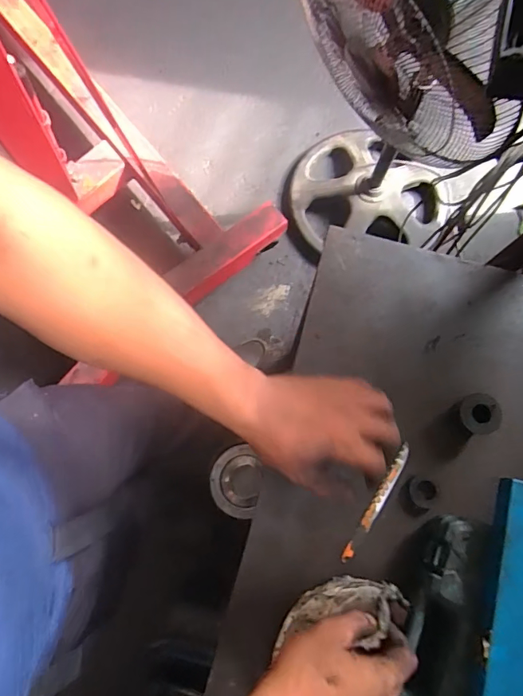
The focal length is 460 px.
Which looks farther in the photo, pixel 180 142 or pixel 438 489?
pixel 180 142

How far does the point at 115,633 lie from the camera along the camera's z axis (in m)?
1.001

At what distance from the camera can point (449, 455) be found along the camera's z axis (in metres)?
0.550

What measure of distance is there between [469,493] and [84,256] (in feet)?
1.598

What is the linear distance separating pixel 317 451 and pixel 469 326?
0.302m

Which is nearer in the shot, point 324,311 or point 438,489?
point 438,489

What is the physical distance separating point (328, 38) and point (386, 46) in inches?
4.50

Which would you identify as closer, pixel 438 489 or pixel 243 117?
pixel 438 489

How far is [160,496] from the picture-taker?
1.325 metres

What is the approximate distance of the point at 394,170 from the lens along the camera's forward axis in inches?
55.80

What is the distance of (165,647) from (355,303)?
2.892 ft

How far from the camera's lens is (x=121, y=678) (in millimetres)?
981

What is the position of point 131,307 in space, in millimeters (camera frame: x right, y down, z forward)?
(-95, -29, 338)

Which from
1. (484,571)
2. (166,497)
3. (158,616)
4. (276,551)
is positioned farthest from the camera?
(166,497)

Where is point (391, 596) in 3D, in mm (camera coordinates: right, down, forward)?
(134, 255, 476)

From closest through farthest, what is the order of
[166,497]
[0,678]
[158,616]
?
[0,678]
[158,616]
[166,497]

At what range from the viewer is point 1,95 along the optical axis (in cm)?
66.9

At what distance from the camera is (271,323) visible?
1.429 metres

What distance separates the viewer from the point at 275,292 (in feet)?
4.776

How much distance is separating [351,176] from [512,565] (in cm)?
123.6

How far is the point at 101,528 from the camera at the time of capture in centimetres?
52.2

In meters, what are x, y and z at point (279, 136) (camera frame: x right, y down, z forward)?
(0.062, -0.731, 1.598)

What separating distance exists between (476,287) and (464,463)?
0.227 metres
